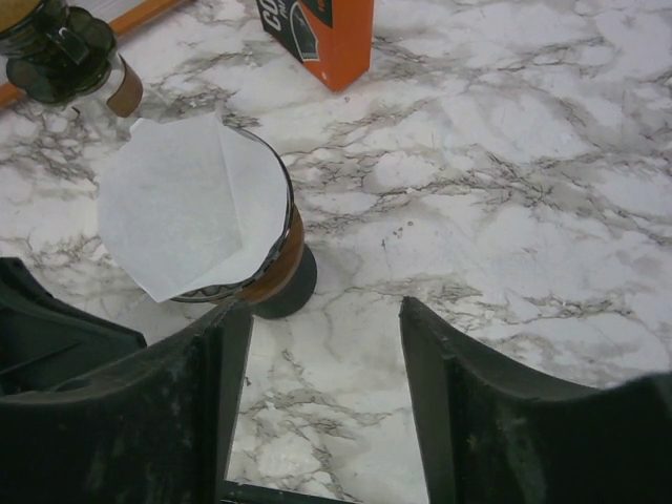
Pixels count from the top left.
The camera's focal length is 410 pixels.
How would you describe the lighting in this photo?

The lighting is soft and rather dim, with no harsh glare across the surface.

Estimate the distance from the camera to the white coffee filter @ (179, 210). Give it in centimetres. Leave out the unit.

22.6

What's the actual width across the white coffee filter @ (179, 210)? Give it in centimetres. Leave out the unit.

10.8

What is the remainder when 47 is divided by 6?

The remainder is 5.

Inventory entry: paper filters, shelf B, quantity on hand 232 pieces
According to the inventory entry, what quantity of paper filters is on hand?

There are 232 pieces on hand.

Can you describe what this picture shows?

A gripper's dark fingers reach over a white marble-patterned surface holding a round container with a white paper filter on top, an orange and black box, and a glass vessel.

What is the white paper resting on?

A round, dark-rimmed container

